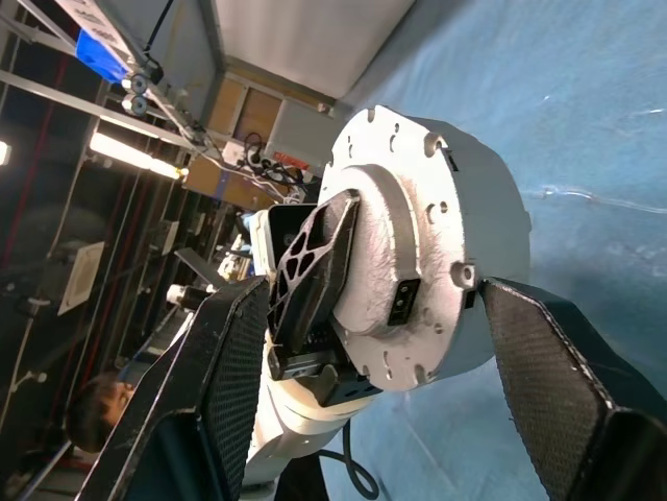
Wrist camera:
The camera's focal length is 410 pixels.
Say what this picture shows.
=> A black two-fingered gripper reaches around a round, silvery-white metal part above a blue surface, with a robot arm and a cluttered workshop in the background.
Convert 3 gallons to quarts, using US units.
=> 3 US gallons is equal to 12 US quarts.
Depth of the surface at (202, 356) from the viewer? Roughly is fine. Write numbers in words.
=> Three inches.
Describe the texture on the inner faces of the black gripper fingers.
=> Fine, bumpy grid texture
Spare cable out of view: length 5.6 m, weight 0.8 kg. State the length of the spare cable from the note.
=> 5.6 m
The housing located at (416, 239) is less than 2.5 inches from camera, true? Reply YES or NO.
=> NO.
From this vantage point, how far off is the surface at (356, 170)? Roughly is fine. Write numbers in words.
=> Five inches.
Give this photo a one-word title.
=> Robotics
